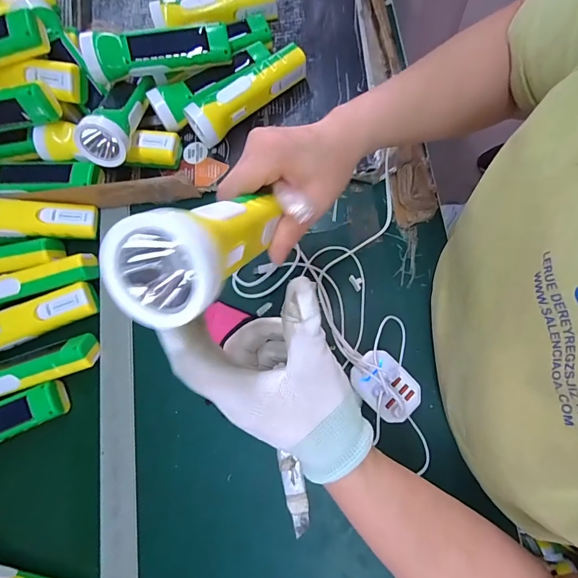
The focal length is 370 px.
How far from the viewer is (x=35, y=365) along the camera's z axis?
437 mm

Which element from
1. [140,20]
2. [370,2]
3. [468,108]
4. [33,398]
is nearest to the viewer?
[468,108]

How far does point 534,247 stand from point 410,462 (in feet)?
0.88

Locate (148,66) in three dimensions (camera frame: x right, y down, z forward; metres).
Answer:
(-0.167, -0.268, 0.452)

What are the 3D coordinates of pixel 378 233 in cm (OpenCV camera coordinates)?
(11.1, -6.8, 44.5)

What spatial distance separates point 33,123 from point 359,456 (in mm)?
518

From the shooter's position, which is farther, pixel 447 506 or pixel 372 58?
pixel 372 58

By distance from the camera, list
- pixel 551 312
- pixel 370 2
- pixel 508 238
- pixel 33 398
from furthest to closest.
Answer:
pixel 370 2
pixel 33 398
pixel 508 238
pixel 551 312

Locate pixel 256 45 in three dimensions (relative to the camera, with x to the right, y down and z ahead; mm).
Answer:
(-41, -320, 484)

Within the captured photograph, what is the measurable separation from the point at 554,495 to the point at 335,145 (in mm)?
278

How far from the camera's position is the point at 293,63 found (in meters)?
0.46

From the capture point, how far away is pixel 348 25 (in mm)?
510

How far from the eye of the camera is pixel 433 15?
0.62 metres

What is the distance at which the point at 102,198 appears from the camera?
479mm

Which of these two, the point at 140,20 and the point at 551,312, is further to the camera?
the point at 140,20

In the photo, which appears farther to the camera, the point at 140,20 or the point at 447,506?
the point at 140,20

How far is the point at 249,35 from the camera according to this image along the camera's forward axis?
481mm

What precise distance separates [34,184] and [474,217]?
501 mm

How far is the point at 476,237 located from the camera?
280mm

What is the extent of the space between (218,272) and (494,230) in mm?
207

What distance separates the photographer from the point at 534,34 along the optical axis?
27.9 centimetres

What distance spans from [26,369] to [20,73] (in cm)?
35.7

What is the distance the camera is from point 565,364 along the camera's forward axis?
0.670 feet
